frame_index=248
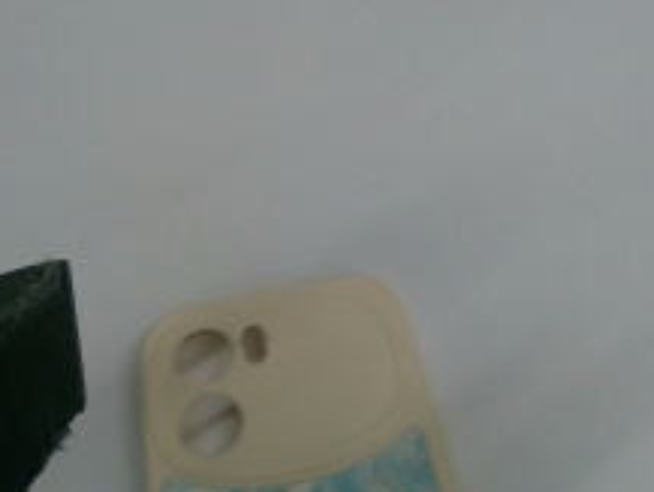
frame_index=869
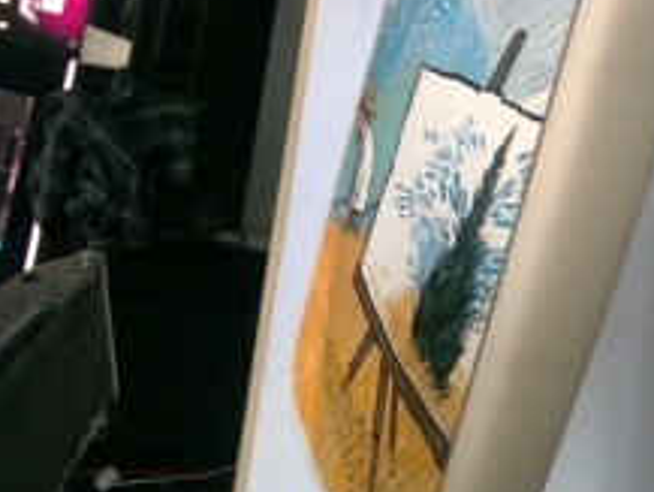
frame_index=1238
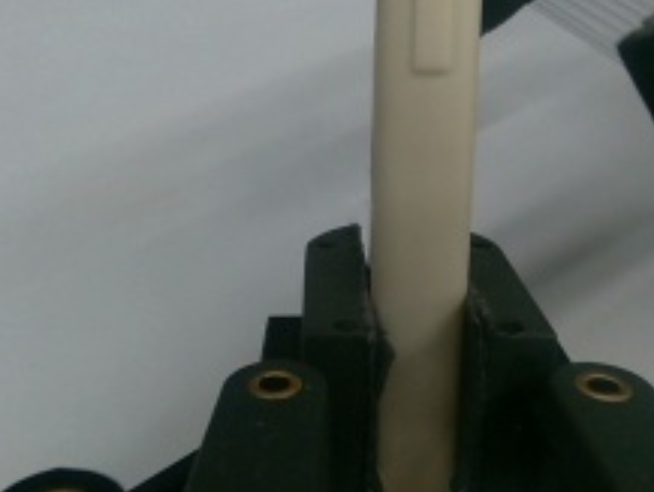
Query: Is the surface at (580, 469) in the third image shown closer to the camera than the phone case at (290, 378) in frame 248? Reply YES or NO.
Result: YES
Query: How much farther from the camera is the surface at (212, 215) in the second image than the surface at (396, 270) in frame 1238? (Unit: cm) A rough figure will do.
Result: 122 cm
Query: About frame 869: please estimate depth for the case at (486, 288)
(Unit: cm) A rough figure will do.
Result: Roughly 6 cm
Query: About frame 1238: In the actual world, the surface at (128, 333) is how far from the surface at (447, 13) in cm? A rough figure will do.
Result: Roughly 16 cm
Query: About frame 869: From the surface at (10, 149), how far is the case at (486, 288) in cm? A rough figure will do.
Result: Roughly 200 cm
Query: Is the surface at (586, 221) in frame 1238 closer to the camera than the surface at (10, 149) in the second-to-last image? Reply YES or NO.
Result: YES
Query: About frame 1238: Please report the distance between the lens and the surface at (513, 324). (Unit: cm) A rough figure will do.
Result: Roughly 8 cm
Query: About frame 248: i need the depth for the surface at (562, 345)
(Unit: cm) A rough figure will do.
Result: Roughly 21 cm
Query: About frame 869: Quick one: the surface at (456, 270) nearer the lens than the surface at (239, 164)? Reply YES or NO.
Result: YES
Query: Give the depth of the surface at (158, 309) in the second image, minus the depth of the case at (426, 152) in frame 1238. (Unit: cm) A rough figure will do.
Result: 155 cm
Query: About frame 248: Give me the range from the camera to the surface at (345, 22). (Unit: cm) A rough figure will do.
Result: Roughly 29 cm
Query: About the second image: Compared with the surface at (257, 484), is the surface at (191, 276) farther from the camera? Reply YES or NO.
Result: YES
